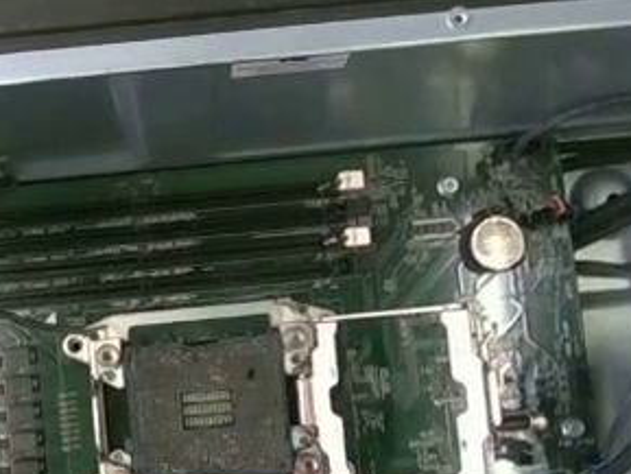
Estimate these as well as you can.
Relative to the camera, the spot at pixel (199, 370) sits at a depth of 12 inches.
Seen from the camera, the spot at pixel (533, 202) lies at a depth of 14 inches.
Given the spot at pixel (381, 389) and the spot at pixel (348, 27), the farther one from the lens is the spot at pixel (381, 389).
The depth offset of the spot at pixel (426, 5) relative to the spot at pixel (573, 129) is -6 inches.
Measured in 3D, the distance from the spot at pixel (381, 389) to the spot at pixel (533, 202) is 4 inches.
